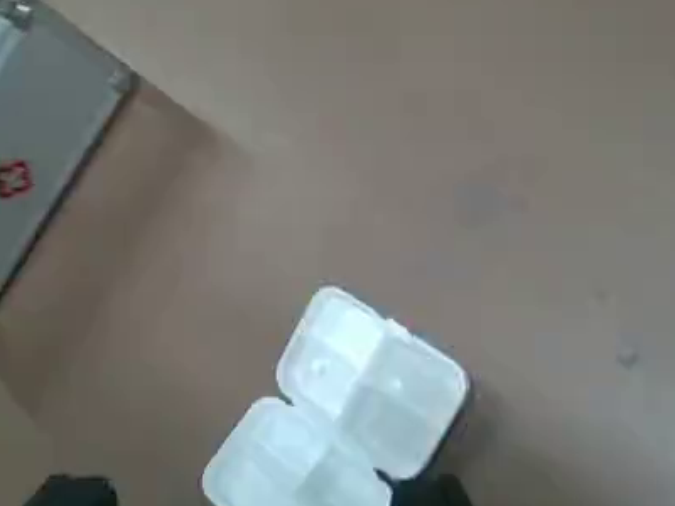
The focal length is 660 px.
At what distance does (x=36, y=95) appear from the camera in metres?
0.472

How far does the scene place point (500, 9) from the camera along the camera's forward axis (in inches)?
16.98

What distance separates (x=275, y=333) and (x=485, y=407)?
143 mm

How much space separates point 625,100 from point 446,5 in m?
0.135

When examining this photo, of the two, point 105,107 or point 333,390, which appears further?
point 105,107

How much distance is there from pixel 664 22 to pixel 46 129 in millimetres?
423

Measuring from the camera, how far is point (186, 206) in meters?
0.489

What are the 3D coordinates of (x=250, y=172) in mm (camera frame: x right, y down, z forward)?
(-64, -58, 474)

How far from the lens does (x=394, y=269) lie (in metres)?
0.412

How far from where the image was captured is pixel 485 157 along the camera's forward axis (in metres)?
0.409

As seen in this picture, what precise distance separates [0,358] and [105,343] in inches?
4.44

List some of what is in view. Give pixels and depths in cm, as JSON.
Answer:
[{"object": "open white plastic medicine box", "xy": [336, 437], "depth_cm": 38.1}, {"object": "brown table", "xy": [562, 78], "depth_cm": 40.3}]

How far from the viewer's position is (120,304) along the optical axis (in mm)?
489

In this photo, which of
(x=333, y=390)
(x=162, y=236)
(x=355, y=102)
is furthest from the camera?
(x=162, y=236)

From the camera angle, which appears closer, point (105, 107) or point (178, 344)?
point (178, 344)

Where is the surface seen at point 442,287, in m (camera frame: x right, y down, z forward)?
(0.063, 0.021, 0.397)

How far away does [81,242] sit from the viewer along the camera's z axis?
52.2 cm

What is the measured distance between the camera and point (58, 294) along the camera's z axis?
51.8 centimetres
